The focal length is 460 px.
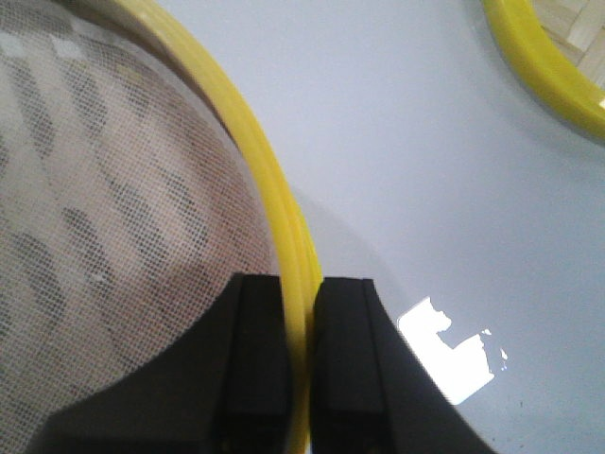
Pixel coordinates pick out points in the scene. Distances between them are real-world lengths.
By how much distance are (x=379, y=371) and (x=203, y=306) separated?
0.076 metres

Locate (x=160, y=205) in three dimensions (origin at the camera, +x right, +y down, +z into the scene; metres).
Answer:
(-0.045, 0.000, 0.147)

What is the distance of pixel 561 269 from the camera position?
0.825 feet

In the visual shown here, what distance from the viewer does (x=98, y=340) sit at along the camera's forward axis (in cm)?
14.3

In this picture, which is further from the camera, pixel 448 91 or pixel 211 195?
pixel 448 91

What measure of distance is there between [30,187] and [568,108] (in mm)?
259

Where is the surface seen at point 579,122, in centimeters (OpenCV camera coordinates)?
(15.4, -4.7, 26.1)

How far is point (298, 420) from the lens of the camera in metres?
0.096

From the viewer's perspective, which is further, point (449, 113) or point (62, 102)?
point (449, 113)

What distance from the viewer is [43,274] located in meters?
0.146

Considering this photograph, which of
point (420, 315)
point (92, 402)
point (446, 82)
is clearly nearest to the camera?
point (92, 402)

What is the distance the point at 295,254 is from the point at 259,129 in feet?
0.098

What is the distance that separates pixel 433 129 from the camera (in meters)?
0.256

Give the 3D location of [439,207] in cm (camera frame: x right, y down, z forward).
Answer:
(7.3, 0.1, 25.0)

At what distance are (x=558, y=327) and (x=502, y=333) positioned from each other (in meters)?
0.031

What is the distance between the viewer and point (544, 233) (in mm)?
253

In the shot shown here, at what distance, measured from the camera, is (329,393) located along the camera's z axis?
75 mm

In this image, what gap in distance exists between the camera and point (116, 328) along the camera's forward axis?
14.3 centimetres

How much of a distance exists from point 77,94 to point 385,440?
137mm

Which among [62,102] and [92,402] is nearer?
[92,402]

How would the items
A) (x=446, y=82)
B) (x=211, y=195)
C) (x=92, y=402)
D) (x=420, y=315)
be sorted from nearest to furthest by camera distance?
(x=92, y=402) → (x=211, y=195) → (x=420, y=315) → (x=446, y=82)

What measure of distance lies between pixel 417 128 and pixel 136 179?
0.530 ft

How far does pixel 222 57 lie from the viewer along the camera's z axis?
0.826 ft
